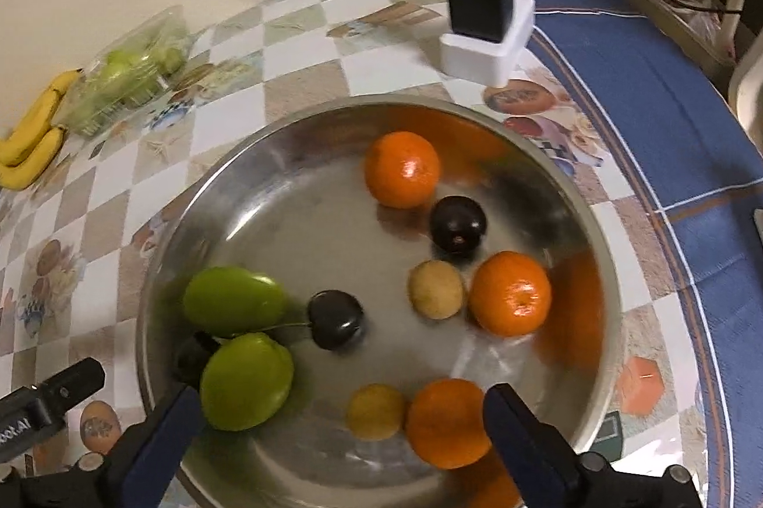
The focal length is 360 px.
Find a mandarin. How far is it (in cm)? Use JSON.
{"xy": [403, 164], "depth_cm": 15.7}
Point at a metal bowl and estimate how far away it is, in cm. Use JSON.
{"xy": [286, 208], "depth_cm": 20.5}
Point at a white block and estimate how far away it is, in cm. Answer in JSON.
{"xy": [471, 59], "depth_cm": 18.9}
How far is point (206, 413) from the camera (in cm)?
15.4
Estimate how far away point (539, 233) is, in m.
0.152
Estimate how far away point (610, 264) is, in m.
0.117
